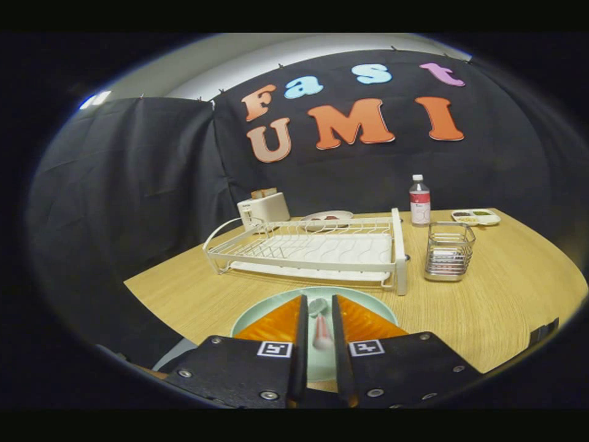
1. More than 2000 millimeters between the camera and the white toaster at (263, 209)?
No.
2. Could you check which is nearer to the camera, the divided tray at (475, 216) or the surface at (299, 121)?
The divided tray at (475, 216).
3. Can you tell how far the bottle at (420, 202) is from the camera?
49.8 centimeters.
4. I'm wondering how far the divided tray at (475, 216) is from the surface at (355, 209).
50.6 centimeters.
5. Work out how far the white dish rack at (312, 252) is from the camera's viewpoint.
50.8 centimeters.
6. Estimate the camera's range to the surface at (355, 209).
84.8 centimeters.
